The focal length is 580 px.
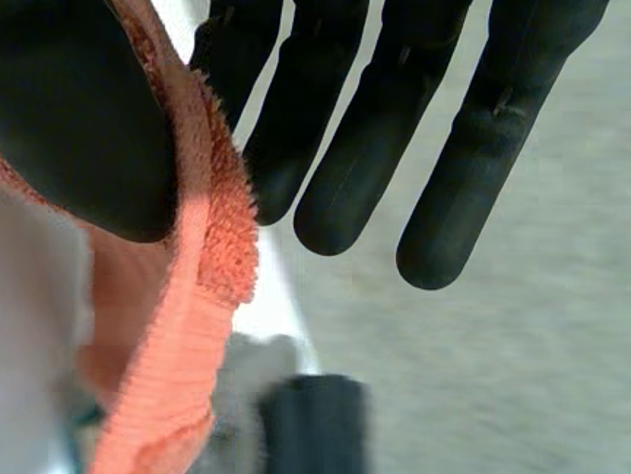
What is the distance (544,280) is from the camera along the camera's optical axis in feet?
2.320

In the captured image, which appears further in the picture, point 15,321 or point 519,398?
point 519,398

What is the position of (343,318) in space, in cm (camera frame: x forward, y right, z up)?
(80.4, 3.8, -11.3)

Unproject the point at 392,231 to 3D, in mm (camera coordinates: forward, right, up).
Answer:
(761, 97, 6)

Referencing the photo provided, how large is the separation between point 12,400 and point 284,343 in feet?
0.752

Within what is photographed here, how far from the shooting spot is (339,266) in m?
0.794

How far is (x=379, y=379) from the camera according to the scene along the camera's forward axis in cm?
80.2

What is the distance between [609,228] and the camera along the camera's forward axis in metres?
0.676

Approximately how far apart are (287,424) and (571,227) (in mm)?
458

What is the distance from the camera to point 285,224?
2.659 feet

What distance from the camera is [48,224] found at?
455 mm

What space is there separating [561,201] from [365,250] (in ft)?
0.780

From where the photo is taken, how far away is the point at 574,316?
703 millimetres

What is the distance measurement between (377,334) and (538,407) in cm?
21.5

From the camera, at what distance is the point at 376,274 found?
77.8 centimetres

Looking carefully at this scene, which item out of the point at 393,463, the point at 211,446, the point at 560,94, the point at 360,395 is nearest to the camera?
the point at 211,446

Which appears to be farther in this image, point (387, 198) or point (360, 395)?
point (387, 198)

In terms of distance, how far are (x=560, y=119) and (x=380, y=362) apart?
0.371 metres

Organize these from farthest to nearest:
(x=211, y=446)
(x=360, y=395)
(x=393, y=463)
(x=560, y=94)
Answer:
(x=393, y=463), (x=560, y=94), (x=360, y=395), (x=211, y=446)

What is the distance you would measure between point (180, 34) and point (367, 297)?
0.430m

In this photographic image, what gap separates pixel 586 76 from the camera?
2.164ft

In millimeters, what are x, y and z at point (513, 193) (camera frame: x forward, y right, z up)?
(703, 229, 49)

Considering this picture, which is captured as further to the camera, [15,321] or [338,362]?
[338,362]
